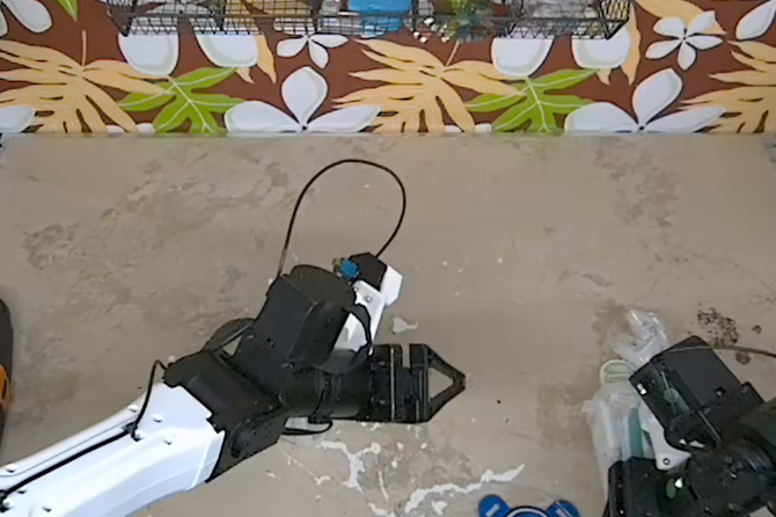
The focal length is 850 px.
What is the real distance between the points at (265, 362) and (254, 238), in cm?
48.7
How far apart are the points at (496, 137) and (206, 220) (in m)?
0.44
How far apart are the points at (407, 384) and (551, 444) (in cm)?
30.1
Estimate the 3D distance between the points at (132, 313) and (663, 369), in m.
0.65
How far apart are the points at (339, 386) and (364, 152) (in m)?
0.57
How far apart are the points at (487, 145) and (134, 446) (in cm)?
81.2
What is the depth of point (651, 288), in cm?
107.2
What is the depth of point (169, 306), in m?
1.05
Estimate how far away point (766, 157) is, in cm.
122.2
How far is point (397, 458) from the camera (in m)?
0.93
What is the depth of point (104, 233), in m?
1.13
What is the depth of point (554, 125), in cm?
126.2
